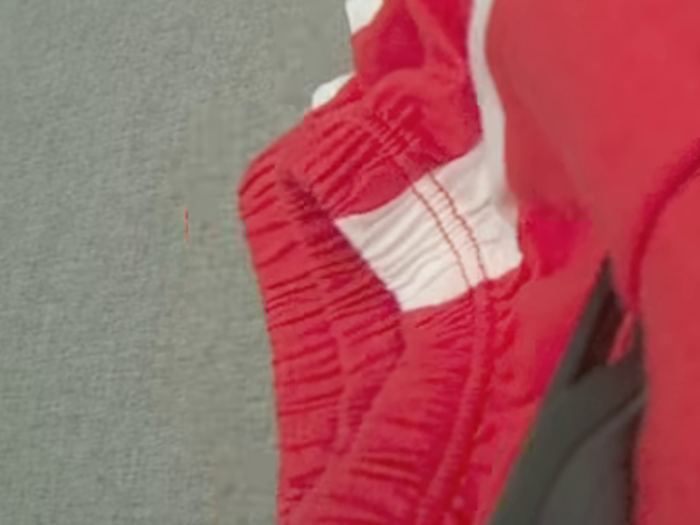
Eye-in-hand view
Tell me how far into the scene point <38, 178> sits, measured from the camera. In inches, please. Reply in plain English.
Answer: Depth: 11.8 inches.
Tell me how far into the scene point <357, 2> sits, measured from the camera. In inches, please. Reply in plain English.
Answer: Depth: 9.2 inches.
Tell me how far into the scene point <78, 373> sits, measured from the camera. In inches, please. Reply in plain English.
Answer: Depth: 10.5 inches.
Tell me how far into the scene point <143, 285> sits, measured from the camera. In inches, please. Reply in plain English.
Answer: Depth: 10.2 inches.
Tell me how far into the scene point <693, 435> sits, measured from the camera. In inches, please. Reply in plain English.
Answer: Depth: 2.8 inches.
